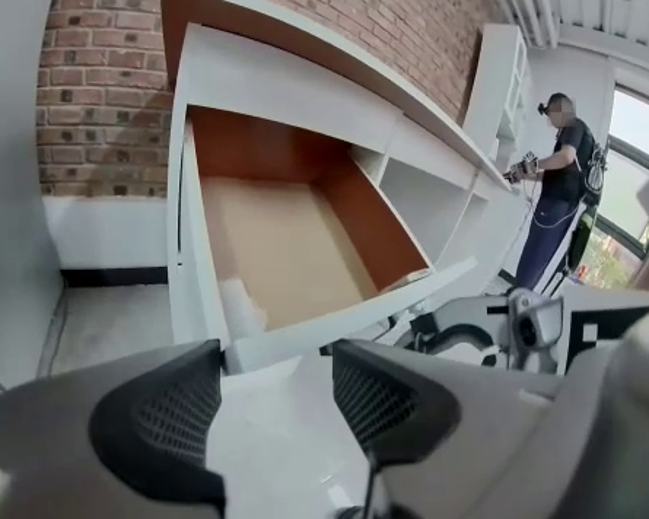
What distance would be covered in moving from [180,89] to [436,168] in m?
0.53

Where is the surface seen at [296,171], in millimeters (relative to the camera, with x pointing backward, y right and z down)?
(-380, -48, -162)

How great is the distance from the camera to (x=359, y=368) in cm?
8.4

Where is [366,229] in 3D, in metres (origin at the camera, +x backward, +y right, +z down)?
(-0.358, 0.069, -0.048)

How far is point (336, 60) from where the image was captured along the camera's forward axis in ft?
0.58

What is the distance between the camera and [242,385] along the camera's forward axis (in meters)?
0.55

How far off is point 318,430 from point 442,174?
0.73 m

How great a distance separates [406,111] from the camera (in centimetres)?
30.8

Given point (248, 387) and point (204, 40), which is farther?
point (248, 387)

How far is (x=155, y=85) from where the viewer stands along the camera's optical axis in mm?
398

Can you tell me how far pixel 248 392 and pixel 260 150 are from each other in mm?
605

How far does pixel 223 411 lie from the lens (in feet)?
1.58

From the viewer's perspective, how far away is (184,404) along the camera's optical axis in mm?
64

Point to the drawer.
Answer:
[288,247]

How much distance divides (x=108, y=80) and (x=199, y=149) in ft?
1.73

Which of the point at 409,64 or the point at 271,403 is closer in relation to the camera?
the point at 271,403

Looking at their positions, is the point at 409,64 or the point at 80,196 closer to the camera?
the point at 80,196

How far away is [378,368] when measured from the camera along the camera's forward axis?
0.07 metres
